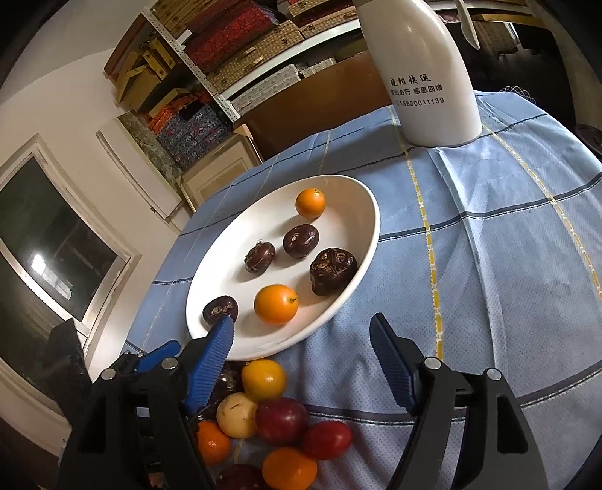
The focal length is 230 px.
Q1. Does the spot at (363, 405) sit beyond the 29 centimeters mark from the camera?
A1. no

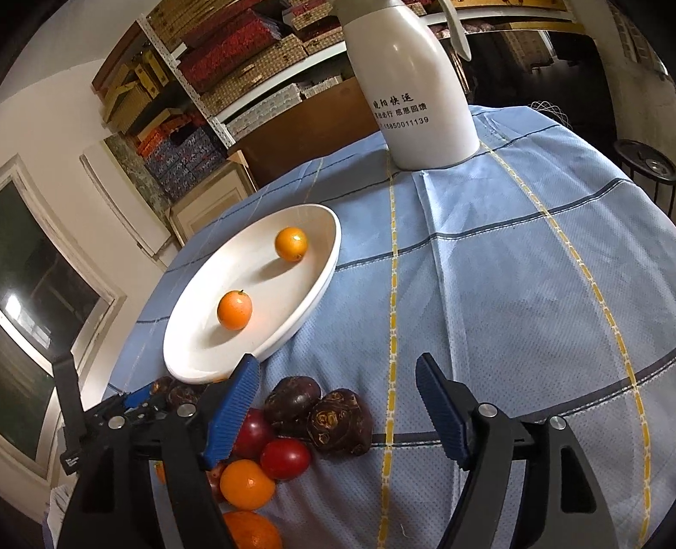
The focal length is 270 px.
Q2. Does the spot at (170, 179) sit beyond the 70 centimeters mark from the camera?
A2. yes

